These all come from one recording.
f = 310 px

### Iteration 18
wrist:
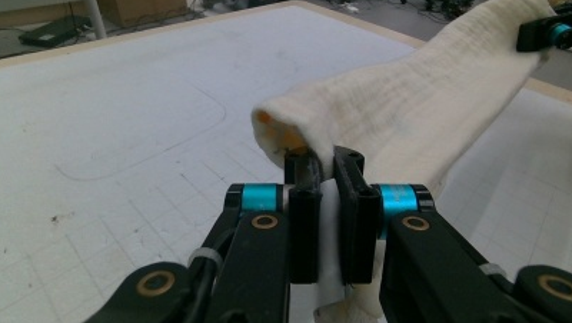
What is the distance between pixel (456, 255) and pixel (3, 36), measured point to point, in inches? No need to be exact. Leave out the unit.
99

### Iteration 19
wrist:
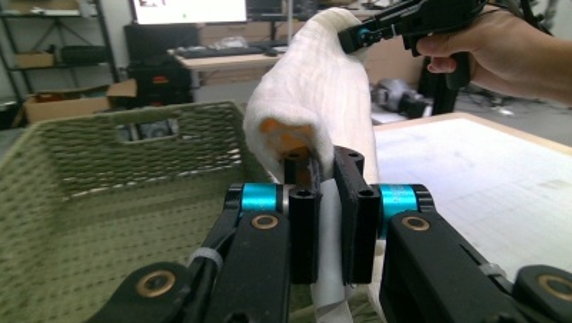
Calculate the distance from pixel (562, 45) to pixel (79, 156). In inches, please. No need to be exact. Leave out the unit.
22
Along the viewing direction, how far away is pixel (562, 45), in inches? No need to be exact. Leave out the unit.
10
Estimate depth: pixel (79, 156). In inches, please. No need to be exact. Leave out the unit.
17
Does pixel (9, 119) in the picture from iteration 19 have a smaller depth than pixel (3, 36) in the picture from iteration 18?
no
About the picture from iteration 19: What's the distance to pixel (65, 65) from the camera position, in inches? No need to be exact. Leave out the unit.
97
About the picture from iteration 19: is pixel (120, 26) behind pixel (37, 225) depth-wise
yes
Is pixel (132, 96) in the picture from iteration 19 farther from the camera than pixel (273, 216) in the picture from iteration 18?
yes
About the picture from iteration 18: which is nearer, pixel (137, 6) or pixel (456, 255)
pixel (456, 255)
